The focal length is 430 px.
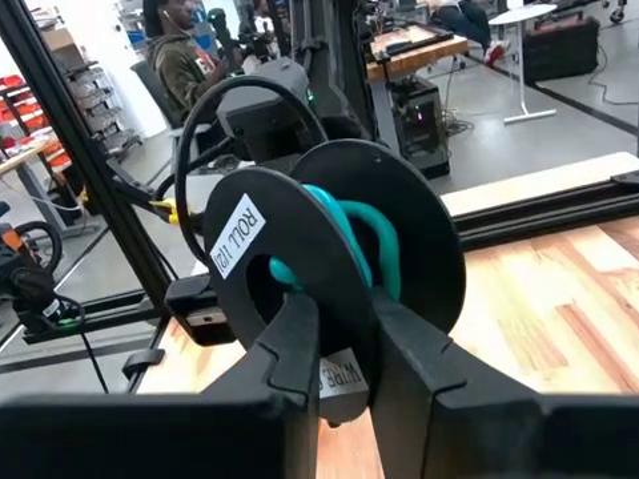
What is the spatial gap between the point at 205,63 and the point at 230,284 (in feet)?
8.732

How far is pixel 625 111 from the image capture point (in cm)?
279.8

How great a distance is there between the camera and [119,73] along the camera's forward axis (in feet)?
15.830

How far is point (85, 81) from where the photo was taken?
15.027 feet

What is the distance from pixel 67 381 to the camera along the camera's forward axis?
1.865m

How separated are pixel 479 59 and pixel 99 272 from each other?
14.440 ft

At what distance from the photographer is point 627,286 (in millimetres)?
484

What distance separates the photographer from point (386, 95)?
209.5 cm

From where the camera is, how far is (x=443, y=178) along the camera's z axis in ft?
8.687

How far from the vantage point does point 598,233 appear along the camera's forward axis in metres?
0.573

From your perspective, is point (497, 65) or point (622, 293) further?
point (497, 65)

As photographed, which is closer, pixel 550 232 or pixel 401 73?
pixel 550 232

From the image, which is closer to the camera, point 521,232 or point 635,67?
point 521,232

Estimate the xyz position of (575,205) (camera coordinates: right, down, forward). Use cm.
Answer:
(36.0, -4.8, 62.4)

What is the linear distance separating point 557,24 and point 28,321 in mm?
4150

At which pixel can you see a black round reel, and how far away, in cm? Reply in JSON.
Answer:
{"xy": [324, 253], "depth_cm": 8.5}

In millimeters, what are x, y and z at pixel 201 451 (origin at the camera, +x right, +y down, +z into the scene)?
(-10, 17, 35)

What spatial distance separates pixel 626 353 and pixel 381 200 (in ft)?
1.398
